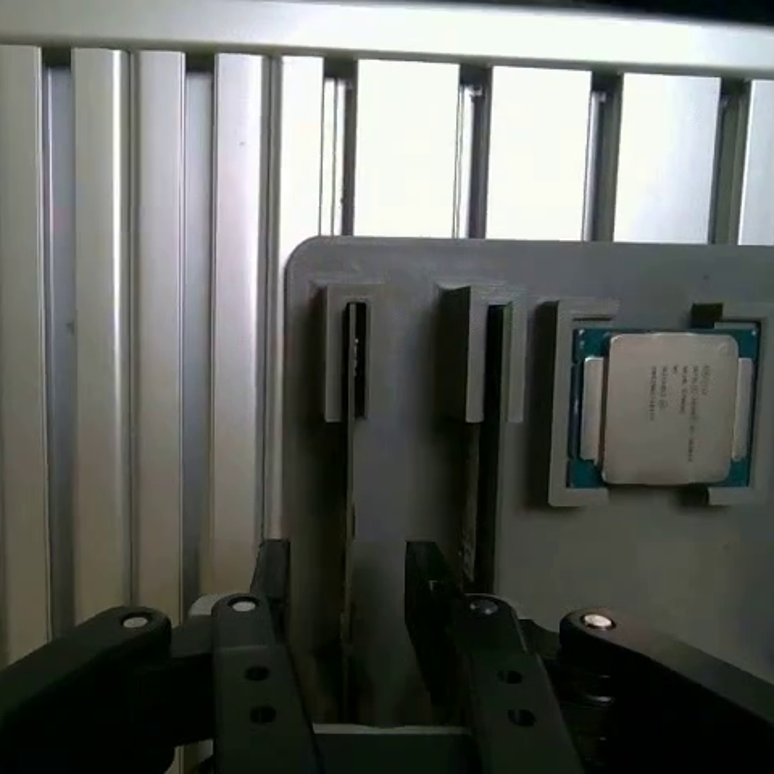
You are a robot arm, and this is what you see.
Input: How far is the square silver processor chip near 673,382 from where the picture was taken, in centimetres? Just the number.
Output: 17.3
Input: Is the width of the square silver processor chip near 673,382 above 2.4 centimetres?
Output: Yes.
